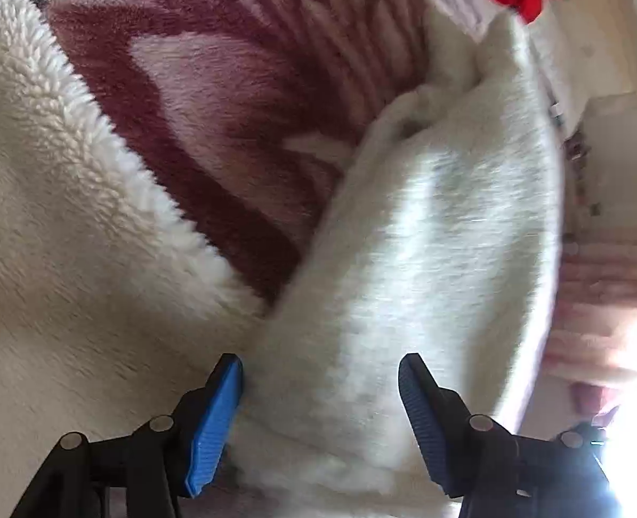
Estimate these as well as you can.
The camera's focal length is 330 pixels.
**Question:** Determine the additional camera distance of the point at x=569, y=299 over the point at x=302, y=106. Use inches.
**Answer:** ~39.8 in

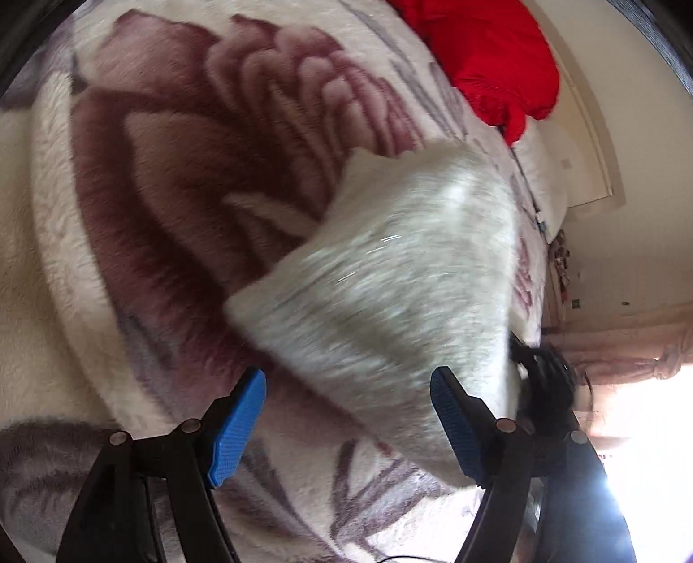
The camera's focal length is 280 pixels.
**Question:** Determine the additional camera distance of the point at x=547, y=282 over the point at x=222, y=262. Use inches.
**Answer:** ~38.4 in

